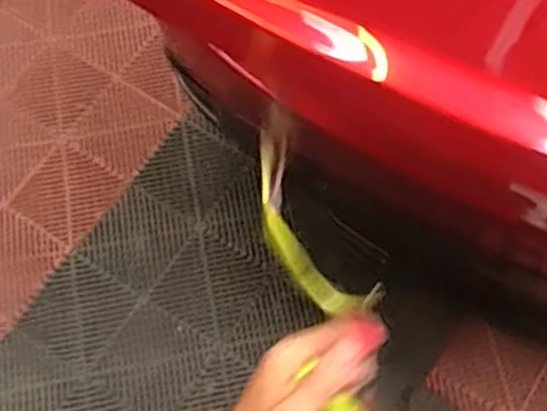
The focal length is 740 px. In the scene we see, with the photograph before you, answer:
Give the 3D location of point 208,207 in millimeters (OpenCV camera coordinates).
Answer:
(-138, 7, 1659)

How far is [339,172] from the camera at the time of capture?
4.044 ft

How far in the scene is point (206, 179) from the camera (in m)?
1.673

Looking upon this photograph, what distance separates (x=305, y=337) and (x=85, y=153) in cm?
132.4

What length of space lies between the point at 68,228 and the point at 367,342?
130.3 centimetres

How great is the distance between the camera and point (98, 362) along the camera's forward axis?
1.578 m

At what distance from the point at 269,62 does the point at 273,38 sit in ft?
0.142

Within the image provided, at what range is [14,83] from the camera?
1820 mm

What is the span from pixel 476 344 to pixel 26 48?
1.254 meters

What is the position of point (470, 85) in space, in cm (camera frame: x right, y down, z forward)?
(29.8, -18.0, 109.2)

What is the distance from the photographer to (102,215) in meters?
1.704

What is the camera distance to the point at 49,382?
5.175 feet

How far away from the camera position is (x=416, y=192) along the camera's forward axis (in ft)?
4.060

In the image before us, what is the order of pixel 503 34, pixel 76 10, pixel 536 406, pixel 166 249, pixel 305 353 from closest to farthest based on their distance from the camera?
pixel 305 353 → pixel 503 34 → pixel 536 406 → pixel 166 249 → pixel 76 10

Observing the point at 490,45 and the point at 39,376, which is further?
the point at 39,376

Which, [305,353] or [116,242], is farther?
[116,242]

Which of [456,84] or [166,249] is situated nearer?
[456,84]

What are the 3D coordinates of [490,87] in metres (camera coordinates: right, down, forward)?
(0.325, -0.177, 1.082)

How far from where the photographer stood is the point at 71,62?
1834 mm

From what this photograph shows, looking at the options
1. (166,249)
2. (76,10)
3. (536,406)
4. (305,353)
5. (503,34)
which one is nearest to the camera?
(305,353)

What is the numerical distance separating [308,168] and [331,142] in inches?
2.58

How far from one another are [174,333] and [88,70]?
66.7 centimetres

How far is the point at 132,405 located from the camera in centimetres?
156.5
